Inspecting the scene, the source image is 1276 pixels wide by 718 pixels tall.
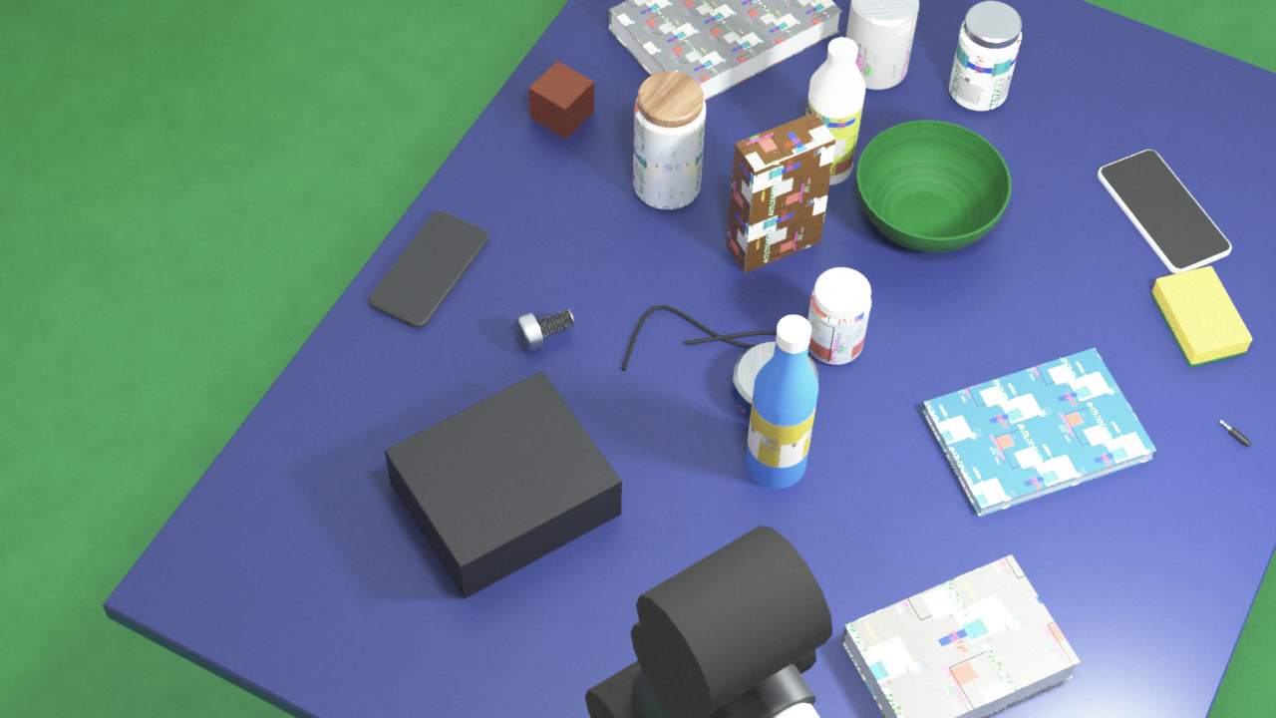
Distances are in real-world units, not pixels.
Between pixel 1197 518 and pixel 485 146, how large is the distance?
0.851m

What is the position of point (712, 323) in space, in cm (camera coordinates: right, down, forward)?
(7.7, -3.7, 205.2)

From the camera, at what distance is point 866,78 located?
7.275ft

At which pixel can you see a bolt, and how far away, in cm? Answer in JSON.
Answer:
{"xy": [541, 328], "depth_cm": 201.4}

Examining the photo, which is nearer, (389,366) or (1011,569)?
(1011,569)

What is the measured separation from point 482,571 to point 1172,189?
0.873 meters

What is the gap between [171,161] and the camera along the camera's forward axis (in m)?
3.116

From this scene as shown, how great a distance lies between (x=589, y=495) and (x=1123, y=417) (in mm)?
547

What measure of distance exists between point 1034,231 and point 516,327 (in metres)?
0.568

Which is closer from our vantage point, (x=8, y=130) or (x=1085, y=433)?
(x=1085, y=433)

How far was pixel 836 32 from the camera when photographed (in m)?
2.283

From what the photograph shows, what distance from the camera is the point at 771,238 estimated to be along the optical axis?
2059 mm

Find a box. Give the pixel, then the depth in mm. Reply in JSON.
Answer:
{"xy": [503, 483], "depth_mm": 1866}

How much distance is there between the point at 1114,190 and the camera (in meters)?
2.148

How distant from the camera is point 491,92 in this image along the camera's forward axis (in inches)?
126.20

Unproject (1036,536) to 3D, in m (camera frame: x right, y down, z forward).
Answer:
(0.385, 0.171, 1.916)

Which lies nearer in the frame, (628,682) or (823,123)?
(628,682)

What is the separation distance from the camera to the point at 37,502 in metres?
2.768

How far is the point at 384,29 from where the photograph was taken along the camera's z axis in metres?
3.279
